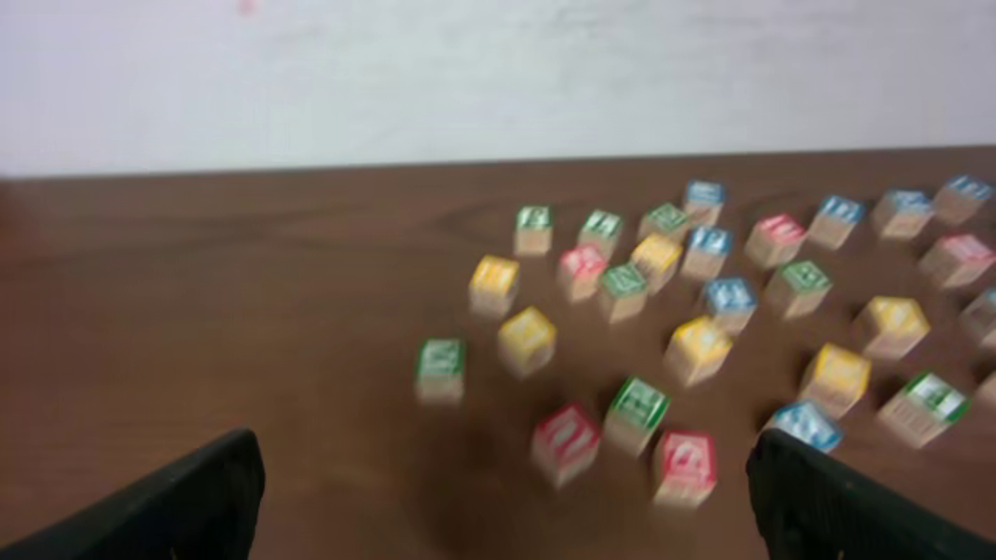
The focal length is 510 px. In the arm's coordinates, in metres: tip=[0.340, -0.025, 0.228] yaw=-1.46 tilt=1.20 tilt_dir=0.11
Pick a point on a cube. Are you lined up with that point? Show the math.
Cube: at (928, 405)
Spot straight below the gripper: below the picture
Error right in the picture ≈ 0.272 m
Error up in the picture ≈ 0.118 m
Picture right, in the arm's axes = (cos(yaw), sin(yaw)) = (cos(-1.46), sin(-1.46)) = (0.111, -0.994)
Picture up, in the arm's axes = (-sin(yaw), cos(yaw)) = (0.994, 0.111)
Move = error right × picture right + error up × picture up = 0.272 × (0.111, -0.994) + 0.118 × (0.994, 0.111) = (0.147, -0.257) m
Target = tip + move = (0.340, -0.025) + (0.147, -0.257) = (0.487, -0.282) m
Distance to move = √(0.147² + (-0.257)²) = 0.296 m
Lined up (within 0.02 m)? 0.296 ≥ 0.02, so no
